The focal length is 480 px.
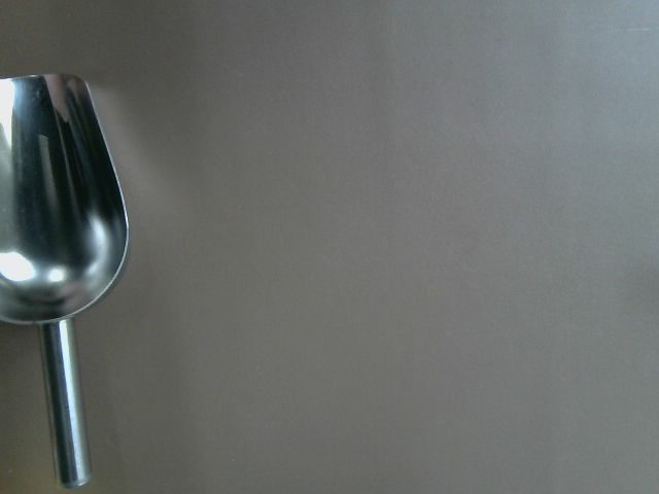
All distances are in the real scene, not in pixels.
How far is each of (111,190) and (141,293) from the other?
71mm

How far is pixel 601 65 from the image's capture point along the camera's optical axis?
325 millimetres

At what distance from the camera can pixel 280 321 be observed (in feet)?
1.052

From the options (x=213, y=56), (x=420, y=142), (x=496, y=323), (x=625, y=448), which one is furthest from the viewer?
(x=625, y=448)

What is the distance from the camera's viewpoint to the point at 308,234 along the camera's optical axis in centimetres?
31.6

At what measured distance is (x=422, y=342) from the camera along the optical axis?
0.334 metres

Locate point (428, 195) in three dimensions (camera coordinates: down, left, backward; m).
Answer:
(-0.034, -0.066, -0.322)

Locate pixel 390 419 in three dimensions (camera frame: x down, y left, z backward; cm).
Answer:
(12.4, -4.3, -33.8)

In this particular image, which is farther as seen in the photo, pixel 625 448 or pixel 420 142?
pixel 625 448

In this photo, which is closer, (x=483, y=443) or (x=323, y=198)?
(x=323, y=198)

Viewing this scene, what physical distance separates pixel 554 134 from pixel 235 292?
0.795ft

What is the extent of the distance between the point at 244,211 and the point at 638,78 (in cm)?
28.6

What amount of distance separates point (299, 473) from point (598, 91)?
1.109 feet

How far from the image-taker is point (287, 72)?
0.989ft

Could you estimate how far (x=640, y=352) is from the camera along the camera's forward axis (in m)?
0.355

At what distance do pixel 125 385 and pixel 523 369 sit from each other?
277 mm

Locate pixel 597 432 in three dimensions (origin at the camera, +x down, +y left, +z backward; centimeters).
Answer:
(14.2, -20.2, -35.9)

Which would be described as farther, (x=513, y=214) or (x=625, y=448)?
(x=625, y=448)

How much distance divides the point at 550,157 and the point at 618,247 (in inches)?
3.32

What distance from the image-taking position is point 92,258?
0.278 meters

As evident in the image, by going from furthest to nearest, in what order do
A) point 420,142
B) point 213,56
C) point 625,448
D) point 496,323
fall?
point 625,448 > point 496,323 > point 420,142 > point 213,56

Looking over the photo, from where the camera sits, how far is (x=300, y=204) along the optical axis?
313mm

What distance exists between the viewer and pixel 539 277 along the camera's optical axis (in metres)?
0.338
